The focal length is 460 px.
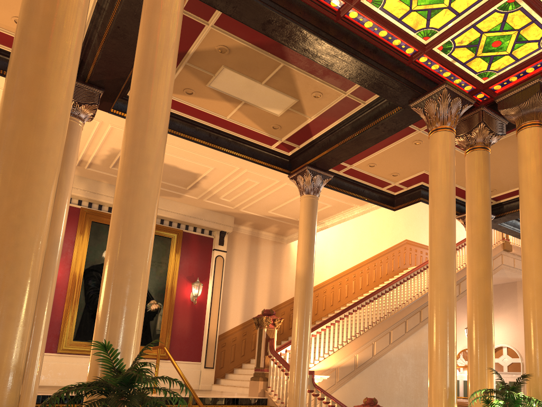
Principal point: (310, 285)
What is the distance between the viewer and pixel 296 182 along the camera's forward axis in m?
9.08

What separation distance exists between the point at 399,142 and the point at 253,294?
22.8ft

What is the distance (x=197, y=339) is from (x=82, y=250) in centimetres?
359

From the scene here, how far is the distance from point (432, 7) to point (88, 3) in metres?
3.96

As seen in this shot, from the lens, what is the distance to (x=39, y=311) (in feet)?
19.6

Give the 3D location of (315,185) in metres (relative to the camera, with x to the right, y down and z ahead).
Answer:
(0.13, -1.93, 8.89)

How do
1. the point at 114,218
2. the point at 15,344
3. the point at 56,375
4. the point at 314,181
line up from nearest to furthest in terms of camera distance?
1. the point at 15,344
2. the point at 114,218
3. the point at 314,181
4. the point at 56,375

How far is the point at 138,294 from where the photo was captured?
11.8 ft

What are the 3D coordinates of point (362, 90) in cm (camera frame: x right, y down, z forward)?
(79, -293, 694)

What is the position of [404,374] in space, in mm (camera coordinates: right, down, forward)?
(2491, 2265, 11680)

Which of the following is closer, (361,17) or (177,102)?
(361,17)

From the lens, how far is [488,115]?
22.0 ft

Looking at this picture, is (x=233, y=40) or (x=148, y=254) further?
(x=233, y=40)

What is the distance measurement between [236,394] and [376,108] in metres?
6.33

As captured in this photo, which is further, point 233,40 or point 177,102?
point 177,102

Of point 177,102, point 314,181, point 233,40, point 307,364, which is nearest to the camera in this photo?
point 233,40

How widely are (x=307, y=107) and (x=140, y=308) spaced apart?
503cm

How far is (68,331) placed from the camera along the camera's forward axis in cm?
1047

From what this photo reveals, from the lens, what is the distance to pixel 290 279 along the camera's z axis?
47.9 ft

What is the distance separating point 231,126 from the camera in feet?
26.5

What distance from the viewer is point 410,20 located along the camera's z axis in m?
5.52

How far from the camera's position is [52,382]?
10190 millimetres

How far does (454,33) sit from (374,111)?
1.84 m
